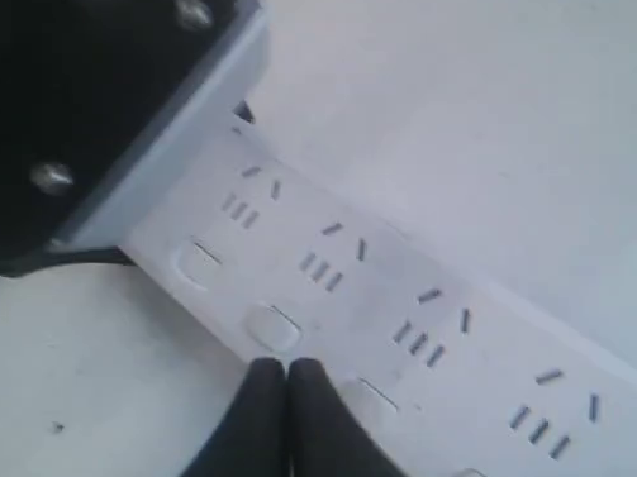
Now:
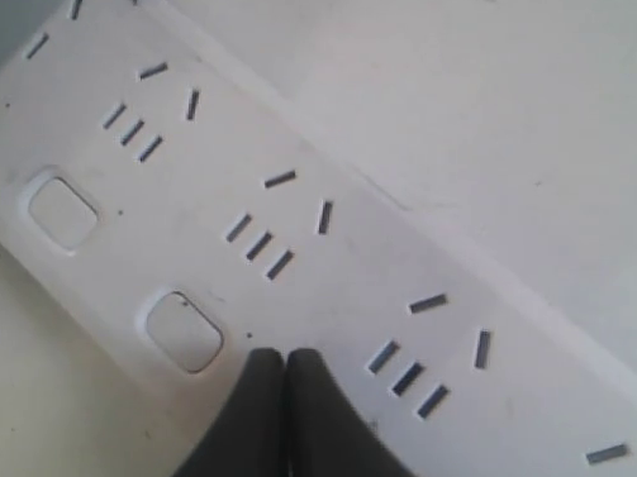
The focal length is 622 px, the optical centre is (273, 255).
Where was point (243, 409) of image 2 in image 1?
on the gripper
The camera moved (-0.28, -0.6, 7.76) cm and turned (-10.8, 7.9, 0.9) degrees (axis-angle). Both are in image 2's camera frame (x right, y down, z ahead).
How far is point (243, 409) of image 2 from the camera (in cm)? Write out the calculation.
Same point in image 1: it moves with the camera, so can't triangulate
Estimated depth ≈ 10.1 cm
